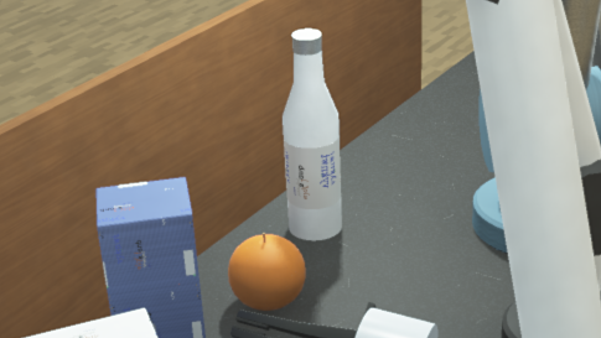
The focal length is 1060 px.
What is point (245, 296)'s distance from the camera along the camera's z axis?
103.3cm

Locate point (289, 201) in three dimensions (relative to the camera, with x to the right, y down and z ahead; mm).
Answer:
(-12, 36, 1171)

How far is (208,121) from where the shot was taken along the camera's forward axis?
1.544m

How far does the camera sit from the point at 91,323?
2.547ft

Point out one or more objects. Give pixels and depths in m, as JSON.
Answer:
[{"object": "box", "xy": [157, 275], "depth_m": 0.871}, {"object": "bottle", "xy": [311, 145], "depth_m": 1.118}]

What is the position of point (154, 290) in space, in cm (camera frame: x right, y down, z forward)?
(-12.1, 10.0, 87.7)

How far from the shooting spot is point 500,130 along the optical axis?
780 millimetres

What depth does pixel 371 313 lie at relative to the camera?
85.3 cm

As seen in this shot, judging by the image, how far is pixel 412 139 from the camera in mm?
1381

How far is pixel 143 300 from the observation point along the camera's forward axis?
87.9 cm

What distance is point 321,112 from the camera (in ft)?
3.639
